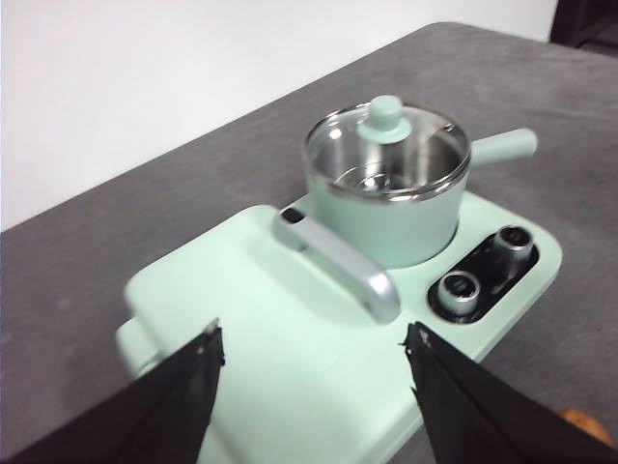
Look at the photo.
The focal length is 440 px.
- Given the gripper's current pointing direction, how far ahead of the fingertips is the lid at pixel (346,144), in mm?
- 365 mm
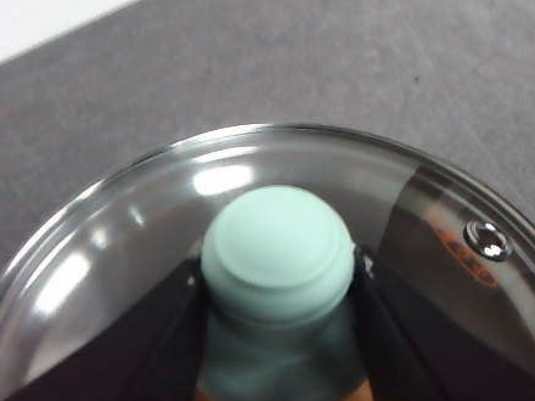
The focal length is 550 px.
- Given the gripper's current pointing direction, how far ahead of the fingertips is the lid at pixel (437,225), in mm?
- 51 mm
